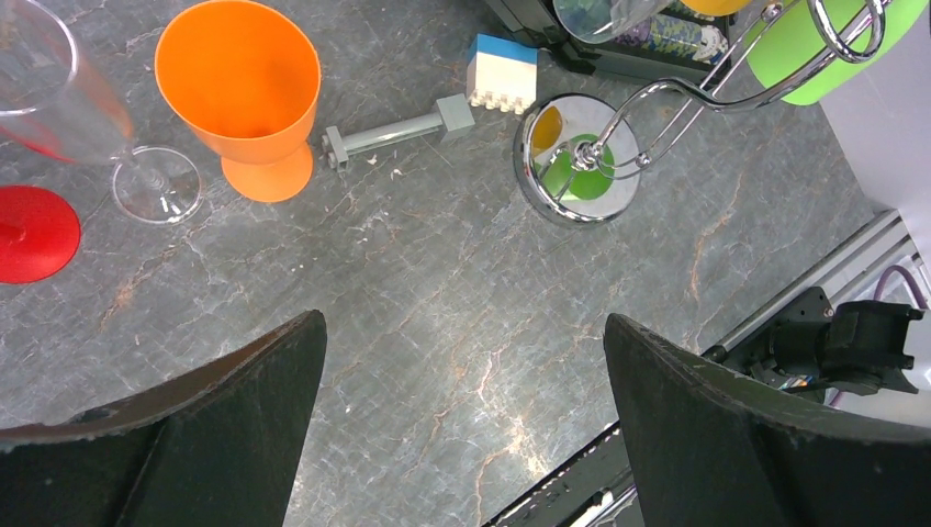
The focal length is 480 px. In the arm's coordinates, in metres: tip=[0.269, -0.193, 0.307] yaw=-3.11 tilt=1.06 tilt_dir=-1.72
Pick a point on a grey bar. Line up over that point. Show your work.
Grey bar: pixel (384, 133)
Where the gripper would land: (373, 333)
Gap right in the image ≈ 0.004 m
Gap up in the image ≈ 0.178 m
Image right, in the arm's axes = (cos(yaw), sin(yaw)) = (cos(-3.11), sin(-3.11)) = (-1.000, -0.032)
Image up, in the arm's axes = (-sin(yaw), cos(yaw)) = (0.032, -1.000)
Move = gap right · image right + gap up · image up = 0.004 · (-1.000, -0.032) + 0.178 · (0.032, -1.000) = (0.002, -0.178) m
Goal = tip + move = (0.269, -0.193) + (0.002, -0.178) = (0.271, -0.371) m
Distance to move = √(0.002² + (-0.178)²) = 0.178 m
Lined up already (within 0.02 m)? 0.178 ≥ 0.02, so no
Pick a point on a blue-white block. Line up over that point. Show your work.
Blue-white block: pixel (504, 73)
Where the gripper would land: (373, 333)
Gap right in the image ≈ 0.117 m
Gap up in the image ≈ 0.250 m
Image right, in the arm's axes = (cos(yaw), sin(yaw)) = (cos(-3.11), sin(-3.11)) = (-1.000, -0.032)
Image up, in the arm's axes = (-sin(yaw), cos(yaw)) = (0.032, -1.000)
Move = gap right · image right + gap up · image up = 0.117 · (-1.000, -0.032) + 0.250 · (0.032, -1.000) = (-0.109, -0.254) m
Goal = tip + move = (0.269, -0.193) + (-0.109, -0.254) = (0.160, -0.447) m
Distance to move = √((-0.109)² + (-0.254)²) = 0.276 m
Lined up already (within 0.02 m)? 0.276 ≥ 0.02, so no
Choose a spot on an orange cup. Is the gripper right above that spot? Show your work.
Orange cup: pixel (240, 89)
Where the gripper would land: (373, 333)
Gap right in the image ≈ -0.103 m
Gap up in the image ≈ 0.164 m
Image right, in the arm's axes = (cos(yaw), sin(yaw)) = (cos(-3.11), sin(-3.11)) = (-1.000, -0.032)
Image up, in the arm's axes = (-sin(yaw), cos(yaw)) = (0.032, -1.000)
Move = gap right · image right + gap up · image up = -0.103 · (-1.000, -0.032) + 0.164 · (0.032, -1.000) = (0.108, -0.161) m
Goal = tip + move = (0.269, -0.193) + (0.108, -0.161) = (0.377, -0.354) m
Distance to move = √(0.108² + (-0.161)²) = 0.194 m
Lined up (within 0.02 m)? 0.194 ≥ 0.02, so no
